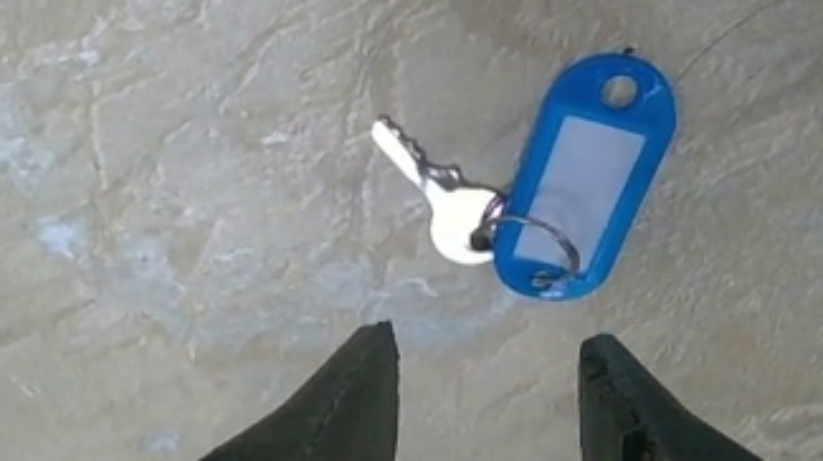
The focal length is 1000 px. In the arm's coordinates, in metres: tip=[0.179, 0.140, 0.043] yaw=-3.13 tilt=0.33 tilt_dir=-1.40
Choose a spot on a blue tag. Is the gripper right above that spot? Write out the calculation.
Blue tag: pixel (606, 127)
Spot straight below the gripper: (499, 247)
Error right in the image ≈ 0.017 m
Error up in the image ≈ 0.024 m
Image right, in the arm's axes = (cos(yaw), sin(yaw)) = (cos(-3.13), sin(-3.13)) = (-1.000, -0.012)
Image up, in the arm's axes = (-sin(yaw), cos(yaw)) = (0.012, -1.000)
Move = error right × image right + error up × image up = 0.017 × (-1.000, -0.012) + 0.024 × (0.012, -1.000) = (-0.017, -0.024) m
New position = tip + move = (0.179, 0.140) + (-0.017, -0.024) = (0.162, 0.116) m
Length of the move = √((-0.017)² + (-0.024)²) = 0.029 m
Lined up (within 0.02 m)? 0.029 ≥ 0.02, so no
